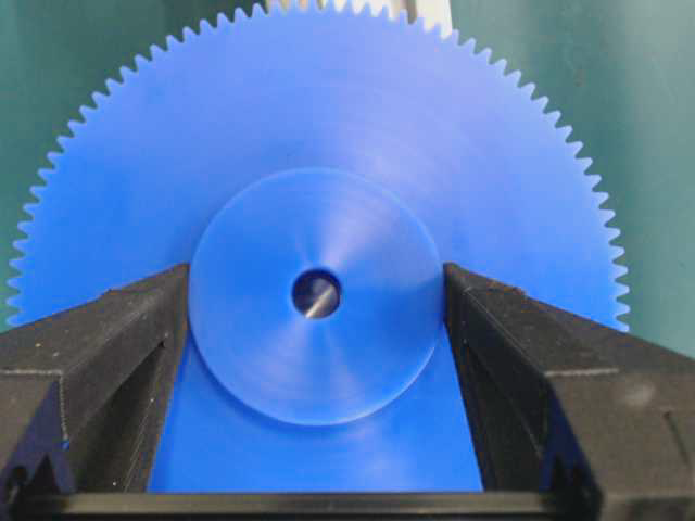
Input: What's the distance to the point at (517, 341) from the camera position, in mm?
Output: about 110 mm
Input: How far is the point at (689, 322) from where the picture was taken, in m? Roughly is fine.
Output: about 0.23 m
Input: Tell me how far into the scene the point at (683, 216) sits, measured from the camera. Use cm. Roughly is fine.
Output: about 23 cm
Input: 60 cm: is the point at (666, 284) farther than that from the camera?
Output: no
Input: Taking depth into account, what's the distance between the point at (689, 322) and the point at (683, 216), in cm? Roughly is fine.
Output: about 4 cm
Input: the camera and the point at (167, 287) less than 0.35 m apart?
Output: yes
